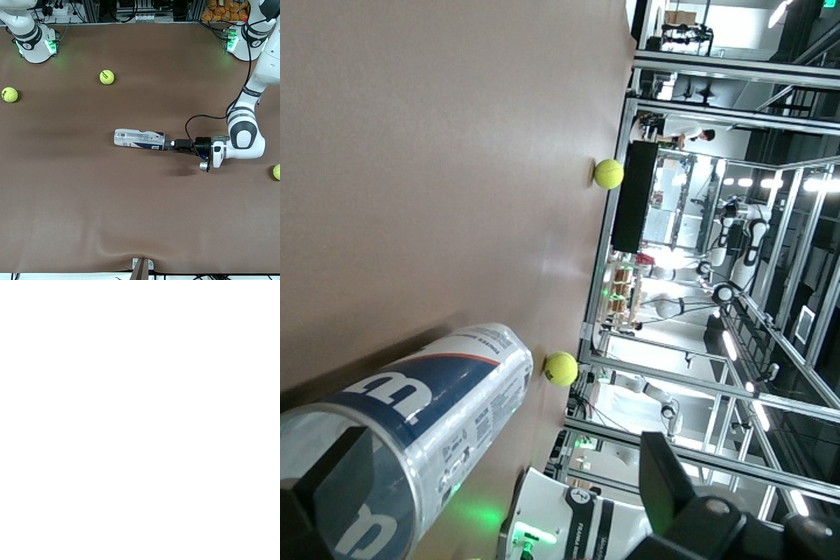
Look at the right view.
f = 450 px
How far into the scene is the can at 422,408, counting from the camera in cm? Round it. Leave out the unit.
20
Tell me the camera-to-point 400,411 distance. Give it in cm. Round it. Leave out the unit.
19
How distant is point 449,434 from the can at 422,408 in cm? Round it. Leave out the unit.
2
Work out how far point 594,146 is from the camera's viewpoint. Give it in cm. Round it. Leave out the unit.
98
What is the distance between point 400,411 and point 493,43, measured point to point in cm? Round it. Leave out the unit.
27
